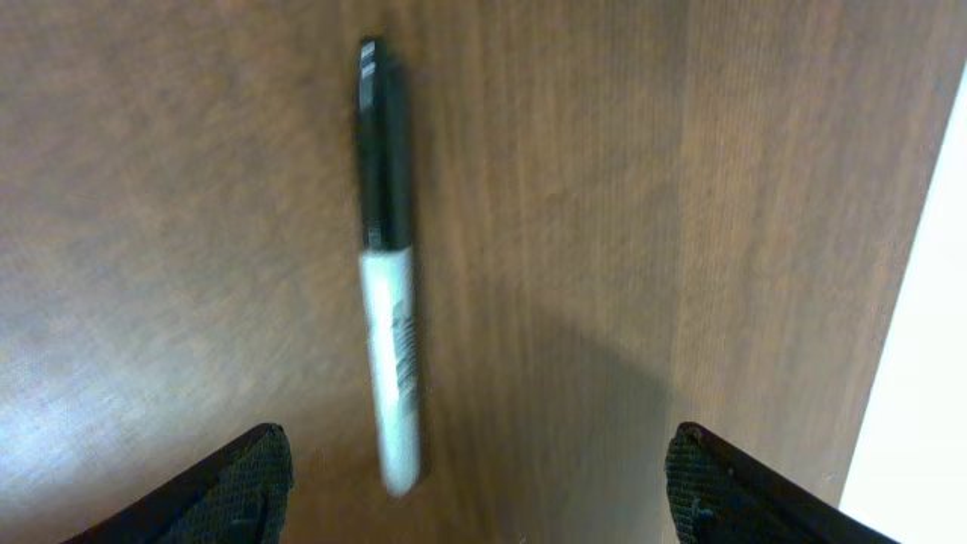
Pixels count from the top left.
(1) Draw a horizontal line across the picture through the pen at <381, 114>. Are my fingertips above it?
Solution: no
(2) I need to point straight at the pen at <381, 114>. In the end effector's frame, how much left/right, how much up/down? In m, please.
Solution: left: 0.026 m, up: 0.054 m
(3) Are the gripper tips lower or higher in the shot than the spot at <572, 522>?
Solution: higher
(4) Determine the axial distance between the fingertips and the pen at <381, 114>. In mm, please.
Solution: 59 mm
